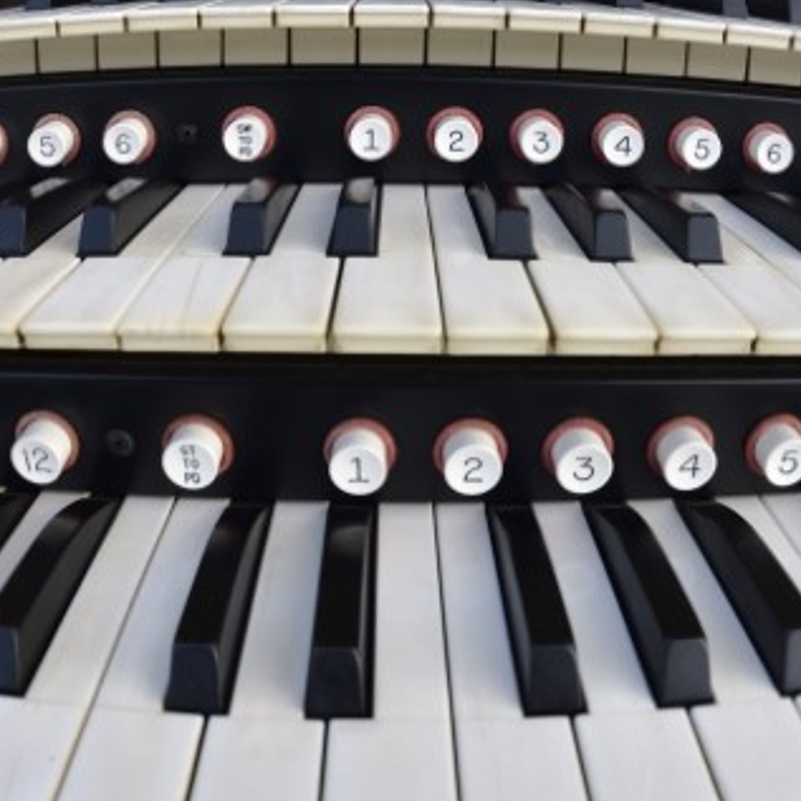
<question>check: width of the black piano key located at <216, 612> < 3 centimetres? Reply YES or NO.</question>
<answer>YES.</answer>
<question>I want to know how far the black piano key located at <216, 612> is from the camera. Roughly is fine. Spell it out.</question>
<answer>Nineteen centimetres.</answer>
